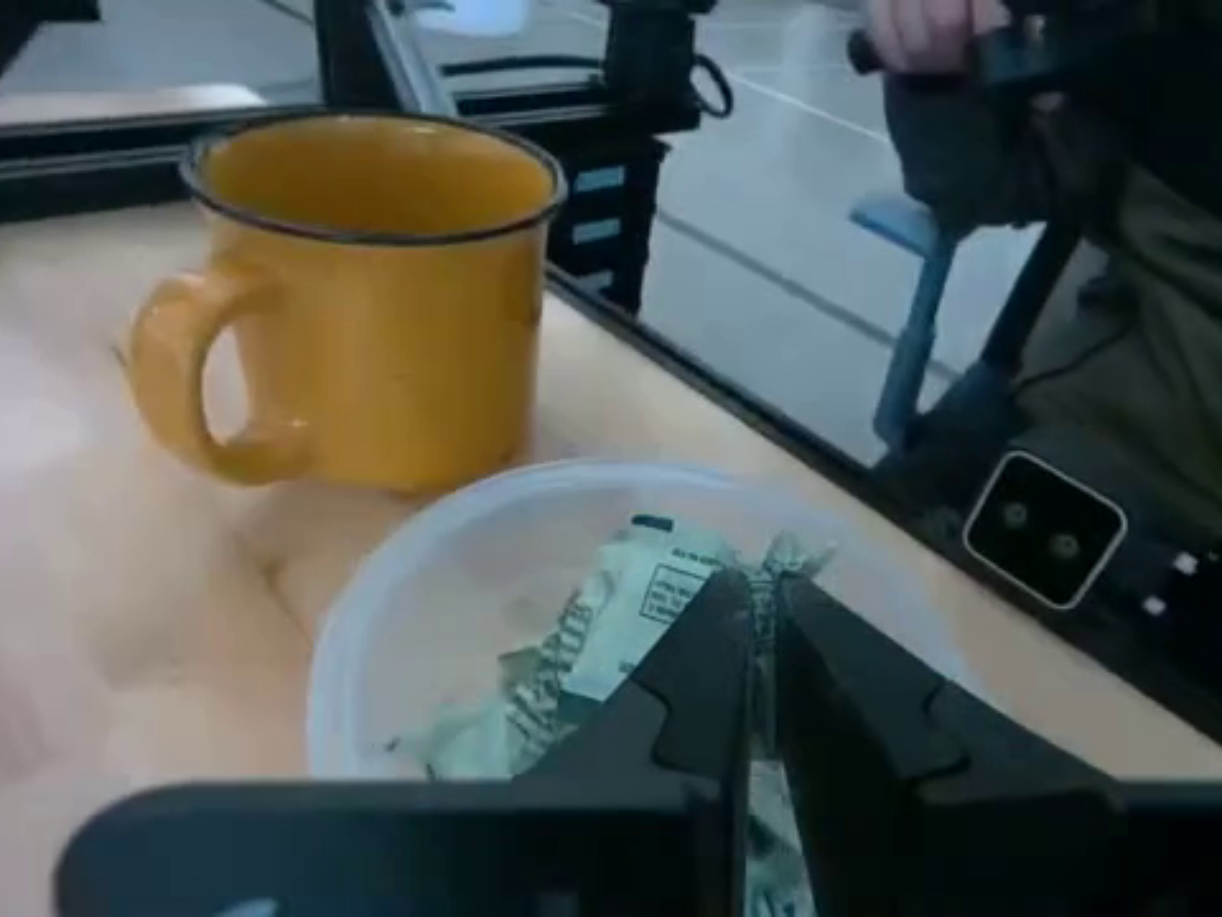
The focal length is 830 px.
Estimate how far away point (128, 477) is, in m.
0.262
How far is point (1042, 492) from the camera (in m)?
0.261
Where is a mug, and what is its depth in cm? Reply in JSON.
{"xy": [362, 291], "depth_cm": 22.6}
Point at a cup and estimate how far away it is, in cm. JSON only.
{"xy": [413, 345], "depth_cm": 24.2}
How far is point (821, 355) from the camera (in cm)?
196.1
